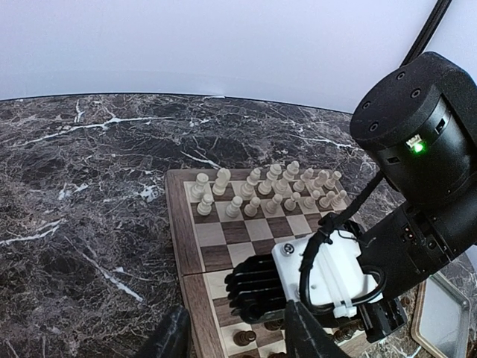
Measured along the approach axis, the fingertips are short of the chessboard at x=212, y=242 by 16.1 cm.
The chessboard lies to the gripper's left.
